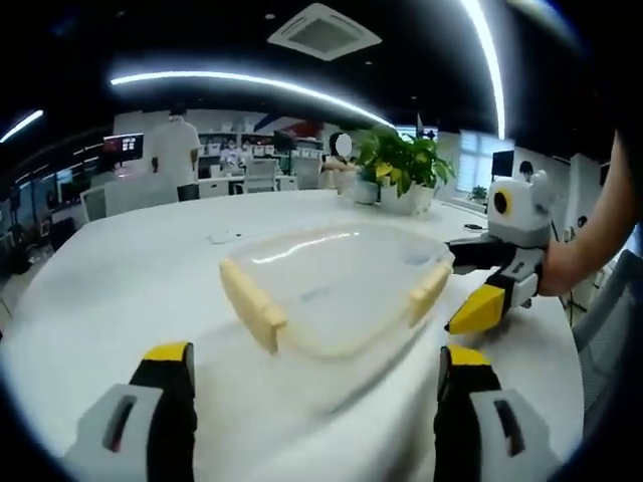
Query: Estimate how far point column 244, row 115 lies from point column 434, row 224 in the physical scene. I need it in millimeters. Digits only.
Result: 5824
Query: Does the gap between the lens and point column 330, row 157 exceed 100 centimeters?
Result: yes
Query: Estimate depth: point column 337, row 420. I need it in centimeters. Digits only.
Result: 9.5
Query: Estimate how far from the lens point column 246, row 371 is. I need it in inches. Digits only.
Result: 4.9
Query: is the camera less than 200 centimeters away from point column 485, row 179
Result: no
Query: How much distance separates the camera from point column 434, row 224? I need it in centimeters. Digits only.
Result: 60.7
